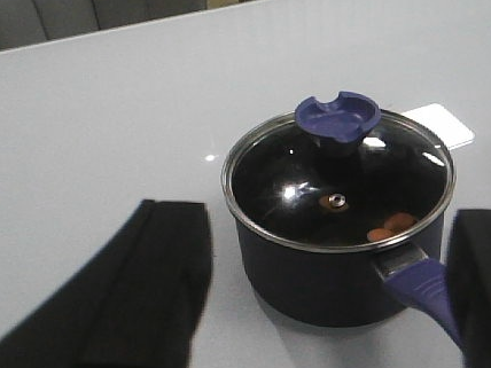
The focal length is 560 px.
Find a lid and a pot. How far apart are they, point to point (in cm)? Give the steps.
Lid: at (368, 177), depth ≈ 40.6 cm
Pot: at (337, 187), depth ≈ 40.0 cm
Gap across the image ≈ 2.3 cm
Depth gap = 40.6 - 40.0 = 0.6 cm
Distance = √(gap across the image² + depth gap²) = √(2.3² + 0.6²) = 2.4 cm
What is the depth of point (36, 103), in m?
0.686
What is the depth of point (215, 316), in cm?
41.7
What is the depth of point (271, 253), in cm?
38.1
